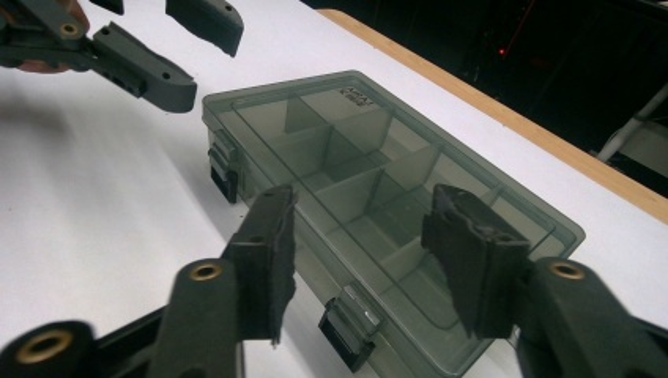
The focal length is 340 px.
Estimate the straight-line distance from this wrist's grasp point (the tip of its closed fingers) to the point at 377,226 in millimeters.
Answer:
111

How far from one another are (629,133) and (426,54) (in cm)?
83.5

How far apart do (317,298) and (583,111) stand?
77.32 inches

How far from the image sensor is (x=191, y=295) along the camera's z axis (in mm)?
58

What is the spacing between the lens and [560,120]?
174.2 cm

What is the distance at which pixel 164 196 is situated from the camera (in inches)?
8.20

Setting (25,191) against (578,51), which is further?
(578,51)

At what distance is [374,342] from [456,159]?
140 millimetres

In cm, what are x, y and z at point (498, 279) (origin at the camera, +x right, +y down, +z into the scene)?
(3.5, 1.9, 7.2)

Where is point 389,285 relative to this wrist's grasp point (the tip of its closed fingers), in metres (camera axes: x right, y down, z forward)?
(0.014, 0.033, 0.026)

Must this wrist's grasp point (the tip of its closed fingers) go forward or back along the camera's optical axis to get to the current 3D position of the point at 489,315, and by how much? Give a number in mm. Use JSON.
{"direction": "back", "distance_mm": 38}

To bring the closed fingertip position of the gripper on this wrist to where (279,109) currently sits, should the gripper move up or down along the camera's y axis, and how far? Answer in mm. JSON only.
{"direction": "up", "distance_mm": 65}

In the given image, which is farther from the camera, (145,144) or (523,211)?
(145,144)

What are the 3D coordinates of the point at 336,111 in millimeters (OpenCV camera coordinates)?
(3, -65, 286)

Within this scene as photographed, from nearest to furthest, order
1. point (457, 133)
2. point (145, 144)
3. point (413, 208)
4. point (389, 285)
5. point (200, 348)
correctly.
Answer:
point (200, 348) < point (389, 285) < point (413, 208) < point (145, 144) < point (457, 133)

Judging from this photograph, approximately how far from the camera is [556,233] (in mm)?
186

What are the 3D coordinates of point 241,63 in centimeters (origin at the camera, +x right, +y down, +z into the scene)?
(-9.5, -13.0, 35.5)

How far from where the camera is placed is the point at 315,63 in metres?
0.390

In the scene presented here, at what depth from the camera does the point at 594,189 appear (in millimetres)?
308

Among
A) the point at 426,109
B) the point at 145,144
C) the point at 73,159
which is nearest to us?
the point at 73,159

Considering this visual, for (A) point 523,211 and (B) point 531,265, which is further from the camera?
(A) point 523,211

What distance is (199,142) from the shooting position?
0.824 ft

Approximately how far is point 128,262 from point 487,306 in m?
0.170

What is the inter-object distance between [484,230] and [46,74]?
0.346 metres

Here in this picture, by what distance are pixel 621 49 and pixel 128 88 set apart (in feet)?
6.302

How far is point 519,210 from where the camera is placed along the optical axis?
204 mm

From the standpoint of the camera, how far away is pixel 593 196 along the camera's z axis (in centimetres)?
30.0
